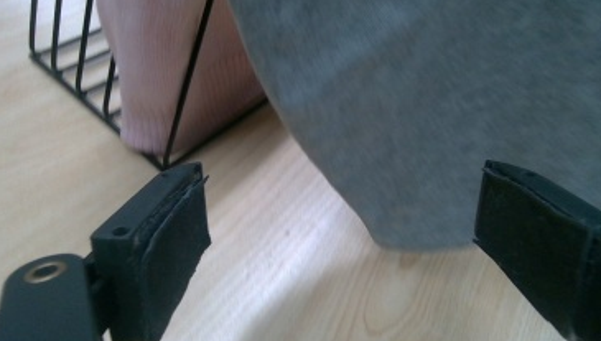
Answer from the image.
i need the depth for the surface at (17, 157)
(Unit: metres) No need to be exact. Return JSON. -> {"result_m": 0.22}
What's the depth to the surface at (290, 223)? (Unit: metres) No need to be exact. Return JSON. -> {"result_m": 0.21}
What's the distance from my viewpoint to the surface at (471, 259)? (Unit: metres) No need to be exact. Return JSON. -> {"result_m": 0.21}
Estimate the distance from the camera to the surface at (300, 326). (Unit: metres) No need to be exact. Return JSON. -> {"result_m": 0.18}
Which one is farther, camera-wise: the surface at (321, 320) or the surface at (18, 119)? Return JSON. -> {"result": "surface at (18, 119)"}
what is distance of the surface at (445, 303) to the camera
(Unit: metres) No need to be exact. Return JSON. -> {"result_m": 0.20}
